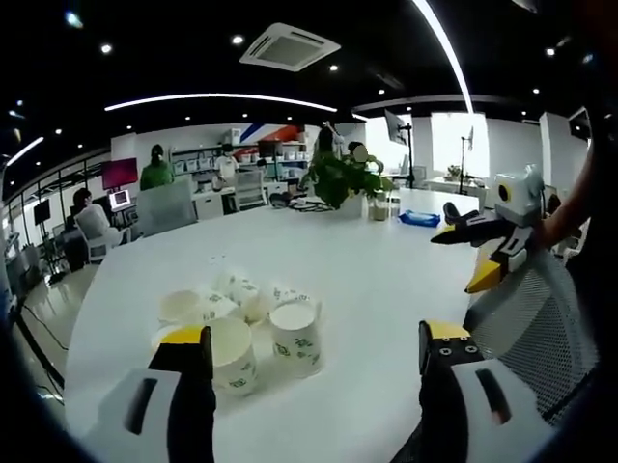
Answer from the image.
[request] I need to know which of the potted plant at (x=339, y=178) and the white round table at (x=378, y=264) is farther from the camera.
[reply] potted plant
[request] What is the depth value of the blue packet at (x=418, y=219)? Give it in mm.
[reply] 739
[request] What's the depth to the surface at (x=450, y=310)? Give it in mm.
[reply] 282
[request] Estimate depth: the surface at (x=447, y=255). Give it in mm.
[reply] 480
